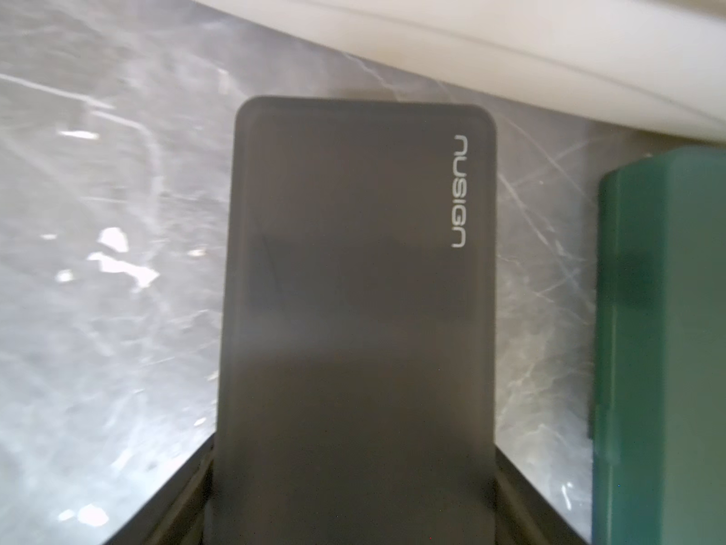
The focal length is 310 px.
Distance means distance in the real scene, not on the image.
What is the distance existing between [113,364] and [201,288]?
0.142ft

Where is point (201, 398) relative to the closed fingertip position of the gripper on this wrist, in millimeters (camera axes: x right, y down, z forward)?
(-58, -5, 22)

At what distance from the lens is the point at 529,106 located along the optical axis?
0.13 meters

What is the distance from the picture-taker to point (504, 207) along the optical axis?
0.439ft

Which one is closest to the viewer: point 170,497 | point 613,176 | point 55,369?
point 170,497

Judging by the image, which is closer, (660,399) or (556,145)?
(660,399)

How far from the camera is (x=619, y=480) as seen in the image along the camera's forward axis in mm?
121

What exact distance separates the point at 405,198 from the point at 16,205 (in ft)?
0.48

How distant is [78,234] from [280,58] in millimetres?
102

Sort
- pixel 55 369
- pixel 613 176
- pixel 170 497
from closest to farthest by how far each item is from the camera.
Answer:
1. pixel 170 497
2. pixel 55 369
3. pixel 613 176

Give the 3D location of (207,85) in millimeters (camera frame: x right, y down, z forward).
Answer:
(-62, -70, 118)

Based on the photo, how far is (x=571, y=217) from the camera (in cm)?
13.8

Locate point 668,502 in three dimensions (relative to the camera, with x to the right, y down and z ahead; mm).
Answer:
(106, 75, 115)

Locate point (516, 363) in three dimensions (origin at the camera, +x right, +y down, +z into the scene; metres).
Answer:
(0.064, 0.036, 0.134)

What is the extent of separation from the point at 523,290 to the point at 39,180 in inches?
7.79

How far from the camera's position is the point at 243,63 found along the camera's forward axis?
12.0 centimetres

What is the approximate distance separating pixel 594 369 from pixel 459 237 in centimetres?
10.2

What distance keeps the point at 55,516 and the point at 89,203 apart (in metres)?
0.11

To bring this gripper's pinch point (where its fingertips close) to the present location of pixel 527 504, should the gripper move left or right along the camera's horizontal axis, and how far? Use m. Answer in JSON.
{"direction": "right", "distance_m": 0.042}

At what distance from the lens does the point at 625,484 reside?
4.73 inches

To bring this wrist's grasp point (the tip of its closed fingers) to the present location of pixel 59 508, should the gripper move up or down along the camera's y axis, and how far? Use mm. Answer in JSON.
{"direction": "down", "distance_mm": 33}

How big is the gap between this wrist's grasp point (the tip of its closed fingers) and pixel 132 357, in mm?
88

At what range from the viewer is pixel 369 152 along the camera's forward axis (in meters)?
0.09

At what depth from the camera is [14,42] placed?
10.8 centimetres

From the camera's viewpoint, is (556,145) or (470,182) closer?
(470,182)

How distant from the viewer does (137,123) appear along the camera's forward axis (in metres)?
0.11

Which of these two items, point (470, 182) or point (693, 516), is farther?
point (693, 516)
